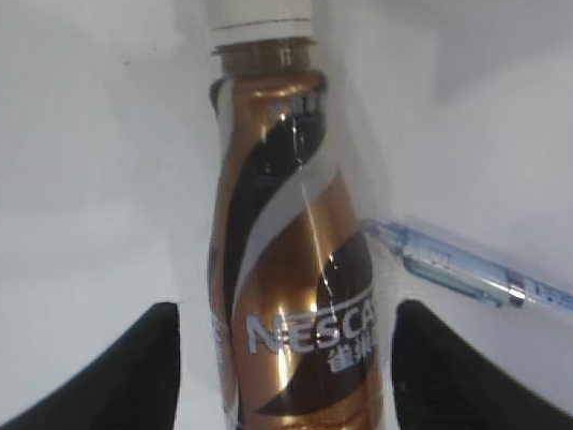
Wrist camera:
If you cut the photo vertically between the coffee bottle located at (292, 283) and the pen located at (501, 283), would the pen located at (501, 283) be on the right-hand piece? yes
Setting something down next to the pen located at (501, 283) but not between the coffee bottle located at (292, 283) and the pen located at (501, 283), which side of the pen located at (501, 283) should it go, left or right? right
